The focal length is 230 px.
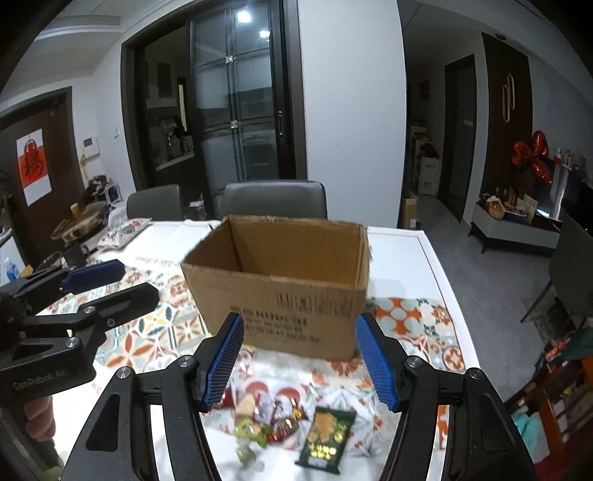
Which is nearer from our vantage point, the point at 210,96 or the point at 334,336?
the point at 334,336

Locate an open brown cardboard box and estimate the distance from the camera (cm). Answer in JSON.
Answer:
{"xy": [278, 281], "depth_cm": 23.3}

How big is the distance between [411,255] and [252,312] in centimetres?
42.1

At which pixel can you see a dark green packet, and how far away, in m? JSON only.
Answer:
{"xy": [328, 437], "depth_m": 0.203}

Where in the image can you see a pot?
(80,222)

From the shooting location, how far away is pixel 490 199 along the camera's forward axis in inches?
60.47

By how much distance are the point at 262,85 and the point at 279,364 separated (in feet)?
5.010

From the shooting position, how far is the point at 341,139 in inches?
46.91

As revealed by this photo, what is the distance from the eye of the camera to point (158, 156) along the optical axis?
7.556 feet

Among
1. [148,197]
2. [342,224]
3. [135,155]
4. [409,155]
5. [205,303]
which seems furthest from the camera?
[409,155]

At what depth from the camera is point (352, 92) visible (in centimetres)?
101.9

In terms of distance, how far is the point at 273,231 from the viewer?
0.372 meters

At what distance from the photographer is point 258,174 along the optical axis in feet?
5.005

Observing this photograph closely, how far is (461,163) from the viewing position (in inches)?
86.15

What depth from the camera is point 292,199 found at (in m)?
0.720

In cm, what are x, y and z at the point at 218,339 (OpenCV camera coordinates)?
(-3.7, 3.8, 9.5)

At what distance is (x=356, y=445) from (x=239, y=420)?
149 millimetres

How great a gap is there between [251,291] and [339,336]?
0.390 ft

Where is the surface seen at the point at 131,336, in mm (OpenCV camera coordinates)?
(-329, 159, 337)

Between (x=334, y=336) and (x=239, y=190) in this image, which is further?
(x=239, y=190)
